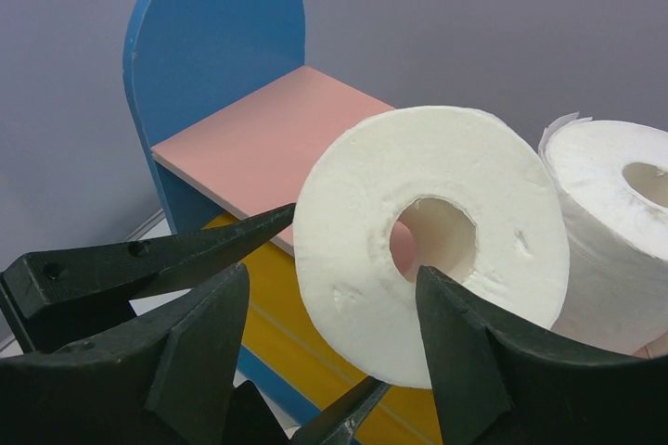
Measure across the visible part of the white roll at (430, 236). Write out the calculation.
Physical size ≈ 10.6 cm
Edges: (304, 300), (549, 177)
Apparent size = √((549 − 304)² + (300 − 177)²) = 274 px
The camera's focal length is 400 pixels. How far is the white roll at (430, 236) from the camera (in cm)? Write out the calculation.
Depth = focal length × physical size / apparent size = 400 × 10.6 / 274 = 15.5 cm
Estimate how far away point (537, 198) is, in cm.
15.5
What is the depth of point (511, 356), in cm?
6.8
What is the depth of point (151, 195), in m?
0.806
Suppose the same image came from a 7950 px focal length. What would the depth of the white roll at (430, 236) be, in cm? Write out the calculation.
Depth = focal length × physical size / apparent size = 7950 × 10.6 / 274 = 307.6 cm
